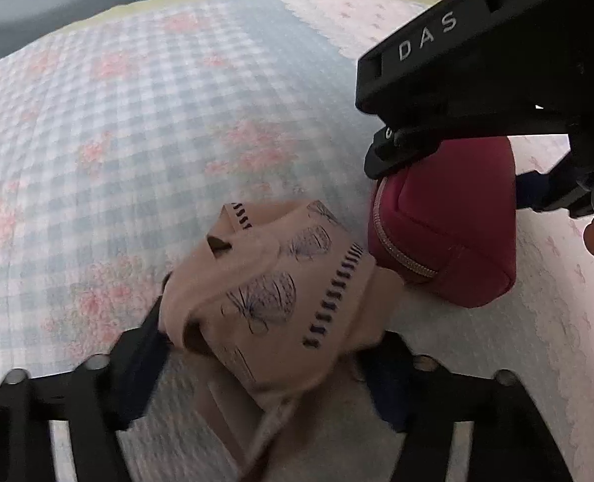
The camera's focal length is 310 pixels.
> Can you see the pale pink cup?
no
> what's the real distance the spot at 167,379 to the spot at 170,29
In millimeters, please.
303 millimetres
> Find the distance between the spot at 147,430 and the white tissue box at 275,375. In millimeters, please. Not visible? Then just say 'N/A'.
N/A
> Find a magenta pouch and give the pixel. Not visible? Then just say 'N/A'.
446,233
